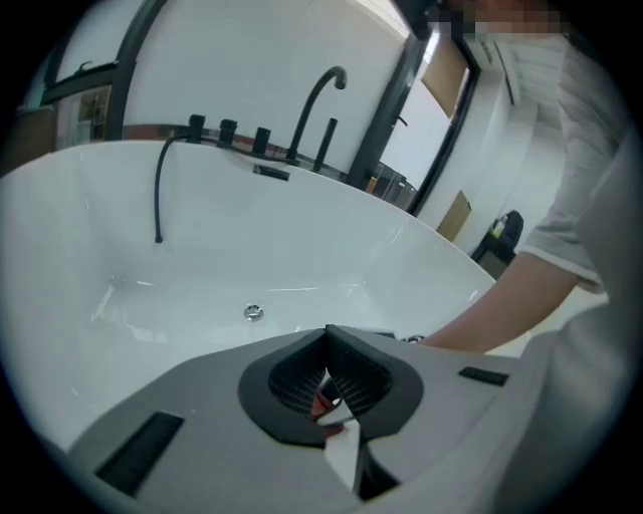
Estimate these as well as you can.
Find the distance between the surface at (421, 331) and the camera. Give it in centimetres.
I'd say 53.3cm.

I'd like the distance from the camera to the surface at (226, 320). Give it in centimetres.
It's about 40.1cm away.

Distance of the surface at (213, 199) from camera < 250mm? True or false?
False.

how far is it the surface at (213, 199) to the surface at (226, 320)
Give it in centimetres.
Around 35.9cm, point to point.

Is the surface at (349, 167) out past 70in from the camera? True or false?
False.

